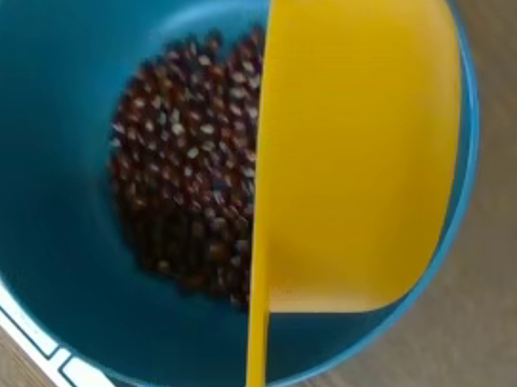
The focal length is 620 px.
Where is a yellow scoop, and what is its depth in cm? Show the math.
Position in the image: (361, 63)
Opposite edges: (255, 207), (443, 220)
Span in the image = √((443 − 255)² + (220 − 207)²) = 188 px
True span ≈ 3.0 cm
Depth = focal length × true span / span in the image = 620 × 3.0 / 188 = 9.9 cm
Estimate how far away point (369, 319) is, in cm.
19.9
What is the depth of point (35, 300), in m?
0.211
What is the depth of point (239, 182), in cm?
25.4
